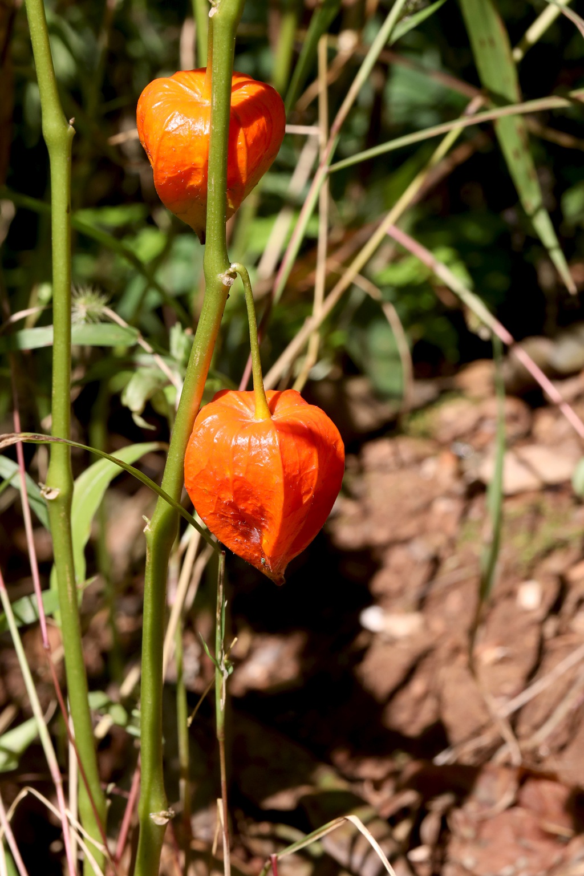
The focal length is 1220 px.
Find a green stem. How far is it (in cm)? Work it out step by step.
Pixel: (254, 346)
Endpoints: (242, 266), (264, 418)
Span in pixels = √((264 - 242)² + (418 - 266)²) = 154 px
True span ≈ 3.5 cm
Depth = focal length · true span / span in pixels = 1220 · 3.5 / 154 = 27.7 cm
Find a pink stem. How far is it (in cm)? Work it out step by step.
Pixel: (128, 815)
Endpoints: (116, 863), (138, 758)
Span in pixels = √((138 - 116)² + (863 - 758)²) = 107 px
True span ≈ 3.3 cm
Depth = focal length · true span / span in pixels = 1220 · 3.3 / 107 = 37.6 cm
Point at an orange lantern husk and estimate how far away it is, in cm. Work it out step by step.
Pixel: (263, 475)
Endpoints: (251, 392), (278, 583)
Span in pixels = √((278 - 251)² + (583 - 392)²) = 193 px
True span ≈ 4.4 cm
Depth = focal length · true span / span in pixels = 1220 · 4.4 / 193 = 27.8 cm
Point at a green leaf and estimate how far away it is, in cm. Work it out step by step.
Pixel: (94, 498)
Endpoints: (76, 580), (124, 447)
Span in pixels = √((124 - 76)² + (580 - 447)²) = 141 px
True span ≈ 4.4 cm
Depth = focal length · true span / span in pixels = 1220 · 4.4 / 141 = 38.1 cm
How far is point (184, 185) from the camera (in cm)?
28.4
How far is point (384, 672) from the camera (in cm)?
59.3
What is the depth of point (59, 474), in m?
0.337
